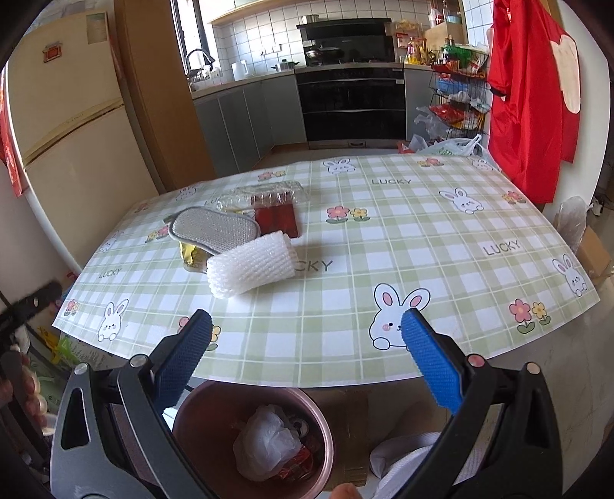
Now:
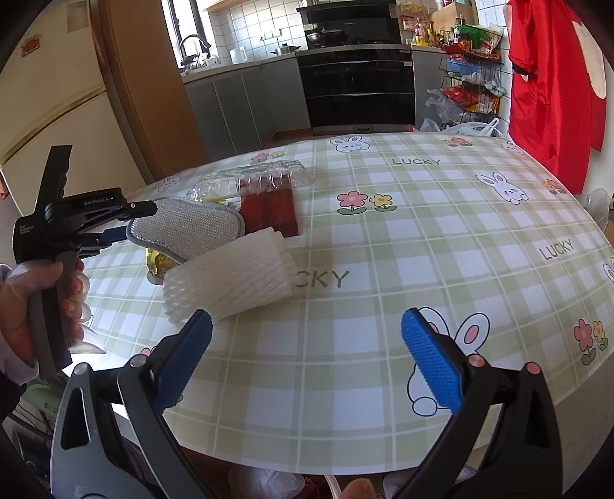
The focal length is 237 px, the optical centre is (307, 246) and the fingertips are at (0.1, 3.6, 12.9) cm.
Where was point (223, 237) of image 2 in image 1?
[245, 237]
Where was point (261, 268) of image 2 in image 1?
[275, 256]
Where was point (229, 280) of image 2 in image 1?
[253, 264]
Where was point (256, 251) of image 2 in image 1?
[271, 246]
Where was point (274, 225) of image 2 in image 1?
[282, 229]
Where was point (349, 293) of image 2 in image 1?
[333, 274]
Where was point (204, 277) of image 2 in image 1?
[236, 263]
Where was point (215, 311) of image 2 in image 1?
[244, 284]
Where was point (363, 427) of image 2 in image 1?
[341, 355]
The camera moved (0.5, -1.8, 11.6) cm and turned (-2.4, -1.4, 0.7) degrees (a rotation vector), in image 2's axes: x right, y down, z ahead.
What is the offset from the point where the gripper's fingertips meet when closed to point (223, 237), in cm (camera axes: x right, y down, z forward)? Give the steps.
In image 1: (245, 237)
Lens distortion: too large to triangulate
Depth ≈ 25.3 cm
Right of the camera ≈ -9.4 cm
Down from the camera ≈ -0.9 cm
From the fingertips = (right, down, depth) − fingertips = (-9.4, -0.9, 25.3) − (0.1, 3.6, 12.9) = (-9.5, -4.5, 12.4) cm
Between the fingers? no
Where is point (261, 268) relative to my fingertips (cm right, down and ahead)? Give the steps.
In image 1: (275, 256)
Lens distortion: small
Without the rotation = (275, 256) rotated by (2.4, 1.4, -0.7) degrees = (281, 246)
Shift in y = 246 − 268 = -22 px
Pixels from centre = 246 − 246 = 0 px
Depth = (focal length × move down − pixels from centre × move ahead) ÷ shift = (237 × (-1.8) − 0 × 11.6) ÷ (-22) = (-426.6 − 0) ÷ (-22) = -426.6 ÷ (-22) = 19.4 cm
Right of the camera = (x − centre x) × depth ÷ focal length = (261 − 307) × 19.4 ÷ 237 = -3.8 cm
Down from the camera = (y − centre y) × depth ÷ focal length = (268 − 246) × 19.4 ÷ 237 = 1.8 cm
From the fingertips = (right, down, depth) − fingertips = (-3.8, 1.8, 19.4) − (0.1, 3.6, 12.9) = (-3.9, -1.8, 6.5) cm
Between the fingers? no
